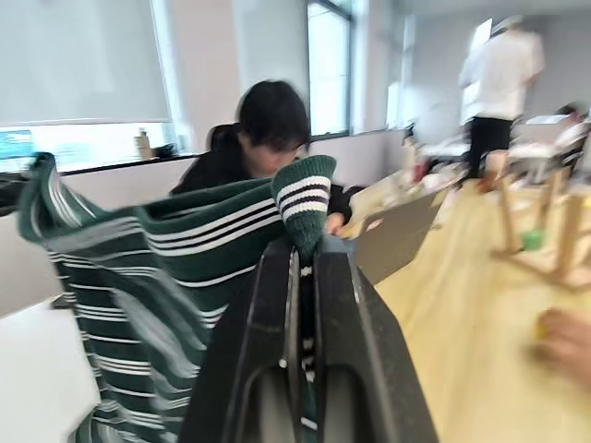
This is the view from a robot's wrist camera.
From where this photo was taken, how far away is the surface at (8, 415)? ~15.9 inches.
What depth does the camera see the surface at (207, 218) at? ~4.0 inches.
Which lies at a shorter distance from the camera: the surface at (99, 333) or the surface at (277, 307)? The surface at (277, 307).
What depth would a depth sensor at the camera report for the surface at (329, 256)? ~2.9 inches.
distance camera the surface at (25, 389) ~17.8 inches.
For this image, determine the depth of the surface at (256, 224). ~3.9 inches.
